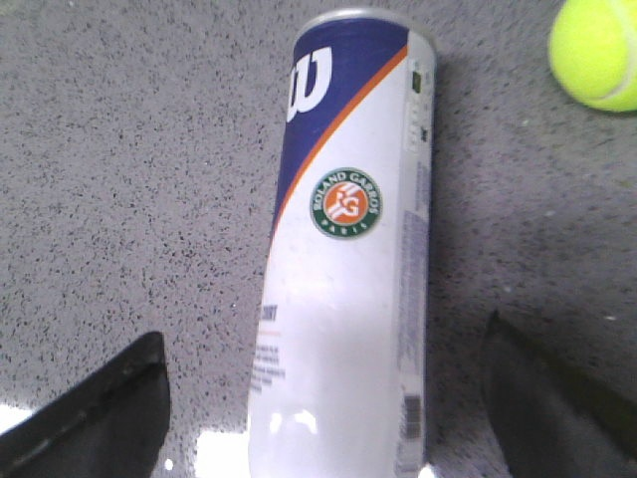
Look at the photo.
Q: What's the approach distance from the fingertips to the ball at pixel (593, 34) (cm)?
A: 13.6 cm.
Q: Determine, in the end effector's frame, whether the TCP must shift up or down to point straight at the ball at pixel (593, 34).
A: Up.
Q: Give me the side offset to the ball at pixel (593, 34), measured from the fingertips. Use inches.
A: 4.7 in right.
